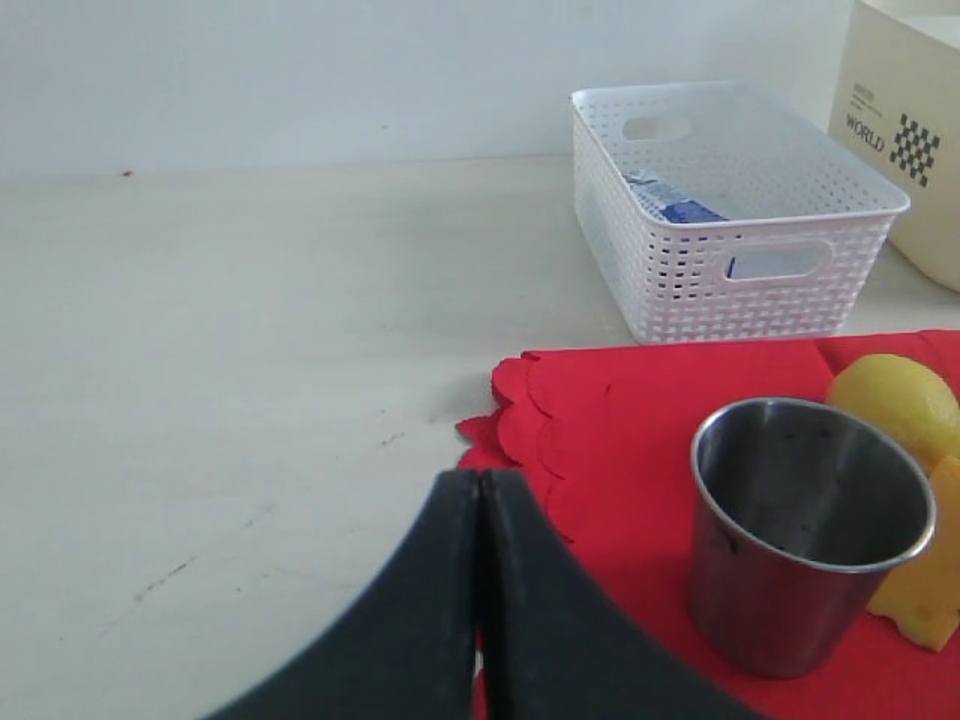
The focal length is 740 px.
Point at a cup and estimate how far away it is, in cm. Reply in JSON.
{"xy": [815, 503], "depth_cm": 29.0}
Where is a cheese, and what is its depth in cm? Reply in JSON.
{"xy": [918, 596], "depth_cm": 28.8}
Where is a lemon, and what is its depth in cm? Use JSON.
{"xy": [891, 390], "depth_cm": 32.7}
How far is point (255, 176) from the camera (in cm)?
64.6
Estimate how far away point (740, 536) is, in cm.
23.8
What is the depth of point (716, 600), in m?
0.270
